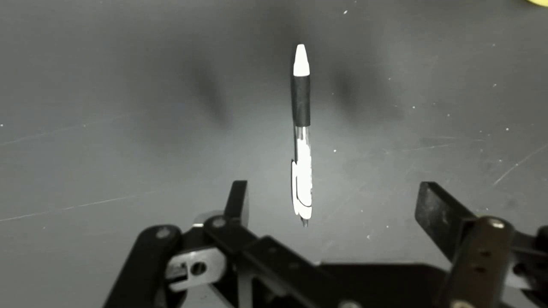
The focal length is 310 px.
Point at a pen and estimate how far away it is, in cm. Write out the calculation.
Location: (301, 165)
Opposite edges: (301, 44), (301, 220)
Span in pixels = 220 - 44 = 176 px
Actual span: about 13.8 cm
Depth = focal length * actual span / span in pixels = 310 * 13.8 / 176 = 24.3 cm
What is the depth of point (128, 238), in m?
0.25
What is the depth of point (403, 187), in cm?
25.8
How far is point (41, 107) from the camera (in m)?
0.21
